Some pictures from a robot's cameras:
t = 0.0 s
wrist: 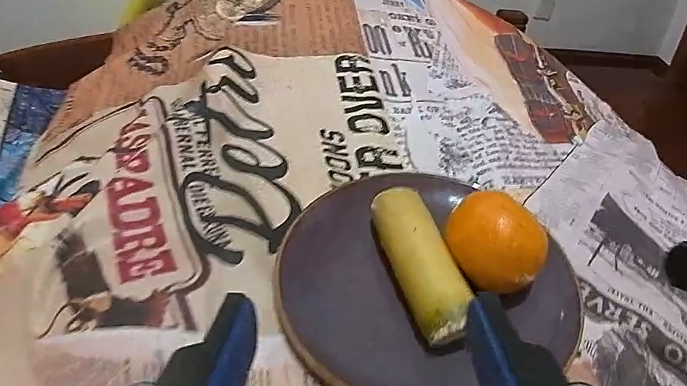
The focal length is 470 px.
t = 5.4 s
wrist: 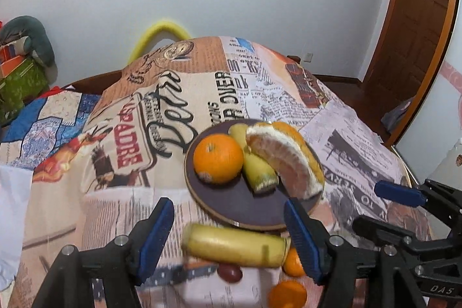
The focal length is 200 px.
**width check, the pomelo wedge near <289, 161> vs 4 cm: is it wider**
Yep

